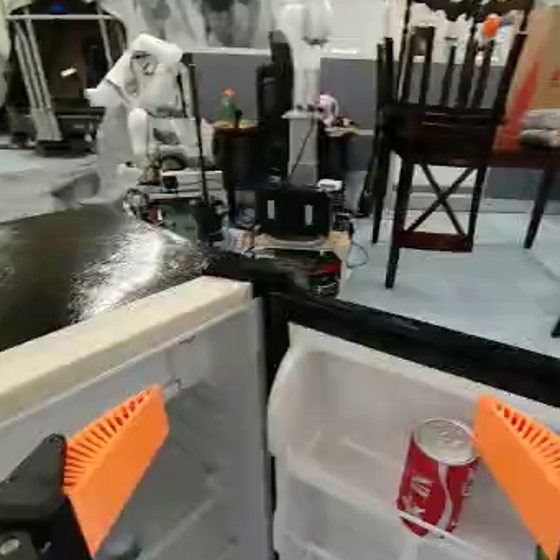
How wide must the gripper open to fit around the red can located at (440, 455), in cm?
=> 5.4 centimeters
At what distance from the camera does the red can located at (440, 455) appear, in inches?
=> 12.4 inches
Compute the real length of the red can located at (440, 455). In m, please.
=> 0.090 meters
